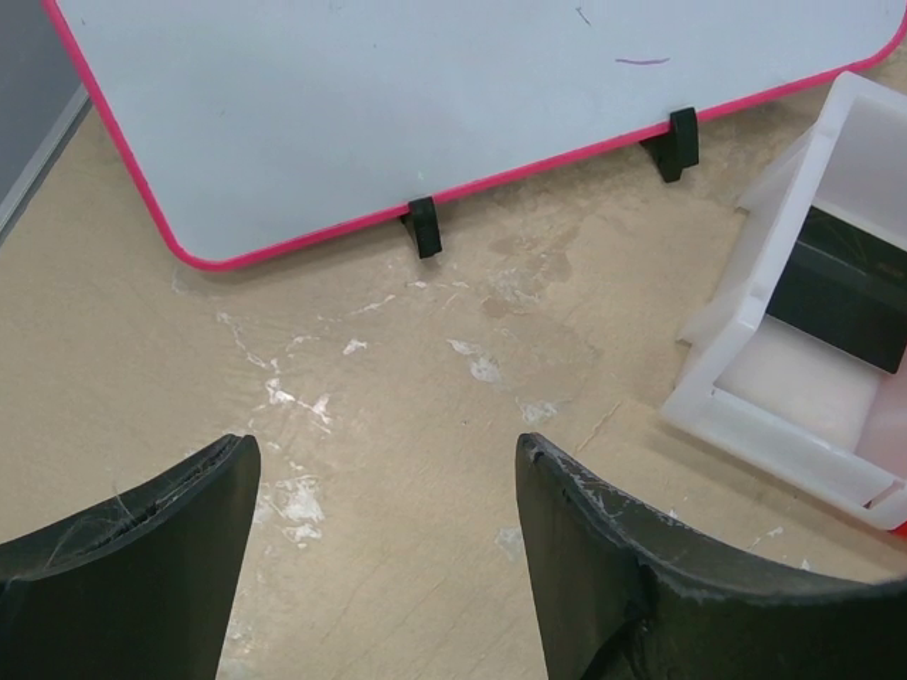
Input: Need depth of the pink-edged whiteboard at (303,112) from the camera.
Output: Roughly 29.6 centimetres.
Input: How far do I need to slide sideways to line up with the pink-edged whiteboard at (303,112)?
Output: 4.7 centimetres left.
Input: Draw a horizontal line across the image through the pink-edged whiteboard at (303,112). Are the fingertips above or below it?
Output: The fingertips appear below the pink-edged whiteboard at (303,112) in the image.
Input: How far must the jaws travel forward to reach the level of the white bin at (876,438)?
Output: 9.1 centimetres forward.
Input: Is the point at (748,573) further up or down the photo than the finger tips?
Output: The point at (748,573) is further down in the photo.
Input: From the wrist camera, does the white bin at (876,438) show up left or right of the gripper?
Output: Right, judging by the image.
